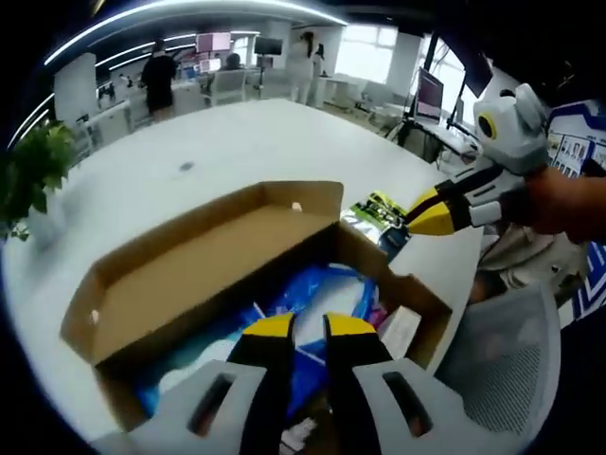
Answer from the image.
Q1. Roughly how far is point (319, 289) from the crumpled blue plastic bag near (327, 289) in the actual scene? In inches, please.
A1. 0.3 inches

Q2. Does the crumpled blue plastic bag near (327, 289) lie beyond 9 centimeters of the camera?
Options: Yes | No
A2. Yes

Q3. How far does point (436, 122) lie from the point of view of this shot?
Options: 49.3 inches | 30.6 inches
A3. 30.6 inches

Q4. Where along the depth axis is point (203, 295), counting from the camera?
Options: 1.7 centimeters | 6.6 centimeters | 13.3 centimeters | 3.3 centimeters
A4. 13.3 centimeters

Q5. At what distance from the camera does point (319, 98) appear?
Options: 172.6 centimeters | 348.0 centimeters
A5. 348.0 centimeters

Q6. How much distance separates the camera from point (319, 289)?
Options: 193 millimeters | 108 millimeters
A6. 193 millimeters

